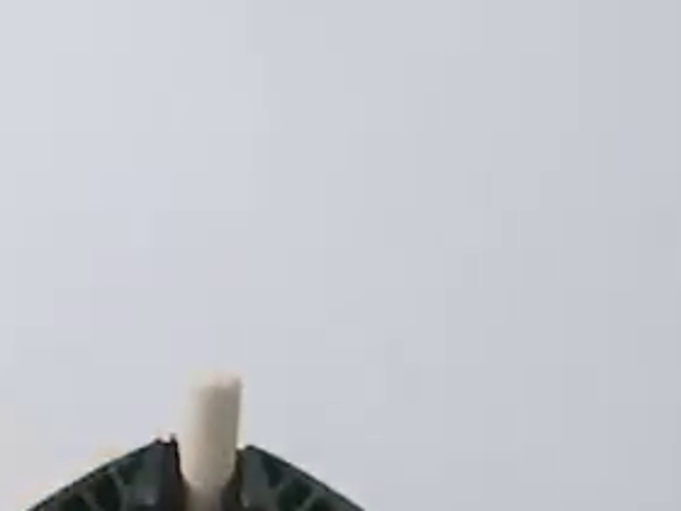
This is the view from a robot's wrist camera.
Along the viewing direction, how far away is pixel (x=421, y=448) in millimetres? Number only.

556

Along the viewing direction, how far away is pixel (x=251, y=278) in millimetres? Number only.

564

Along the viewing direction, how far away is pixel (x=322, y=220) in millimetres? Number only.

541

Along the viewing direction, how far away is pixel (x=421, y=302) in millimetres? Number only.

535

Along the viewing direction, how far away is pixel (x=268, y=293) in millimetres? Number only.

564

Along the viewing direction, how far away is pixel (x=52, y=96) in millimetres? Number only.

571

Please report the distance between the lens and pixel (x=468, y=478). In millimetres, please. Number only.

550

